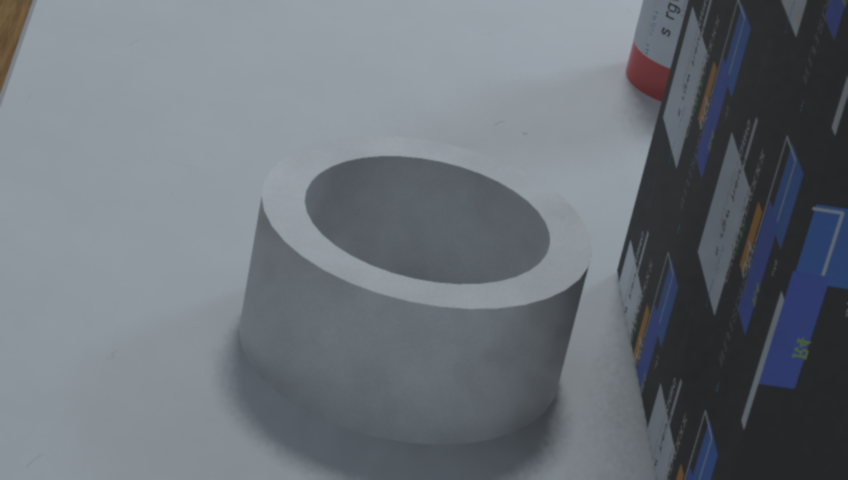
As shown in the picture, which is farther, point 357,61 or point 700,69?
point 357,61

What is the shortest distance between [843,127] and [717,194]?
11.1 cm

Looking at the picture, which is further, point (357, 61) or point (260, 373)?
point (357, 61)

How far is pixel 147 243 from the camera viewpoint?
0.738 m

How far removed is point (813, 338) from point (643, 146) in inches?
11.89

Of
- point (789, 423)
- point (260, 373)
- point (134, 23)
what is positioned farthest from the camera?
point (134, 23)

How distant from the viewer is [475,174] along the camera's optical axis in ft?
2.362

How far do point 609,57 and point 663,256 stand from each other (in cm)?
23.8

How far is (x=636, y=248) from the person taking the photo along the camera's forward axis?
752 millimetres

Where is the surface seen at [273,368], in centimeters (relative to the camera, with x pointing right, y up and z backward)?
(-4.5, -3.8, -67.7)

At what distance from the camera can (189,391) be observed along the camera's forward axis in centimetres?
67.0

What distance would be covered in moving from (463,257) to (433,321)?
90 millimetres

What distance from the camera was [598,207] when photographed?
818 mm

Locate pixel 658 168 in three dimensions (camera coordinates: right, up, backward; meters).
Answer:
(0.076, 0.023, -0.736)

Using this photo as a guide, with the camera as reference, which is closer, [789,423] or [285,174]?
[789,423]

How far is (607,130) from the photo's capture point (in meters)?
0.874

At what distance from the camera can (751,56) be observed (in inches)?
25.03

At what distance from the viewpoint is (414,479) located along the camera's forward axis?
65.2 cm

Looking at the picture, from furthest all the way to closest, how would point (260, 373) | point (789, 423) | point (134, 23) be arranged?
point (134, 23), point (260, 373), point (789, 423)

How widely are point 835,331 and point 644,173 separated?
7.61 inches

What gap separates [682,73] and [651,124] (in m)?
0.165

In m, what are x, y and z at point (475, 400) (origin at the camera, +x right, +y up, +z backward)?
(0.015, -0.047, -0.665)

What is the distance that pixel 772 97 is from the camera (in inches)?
23.88
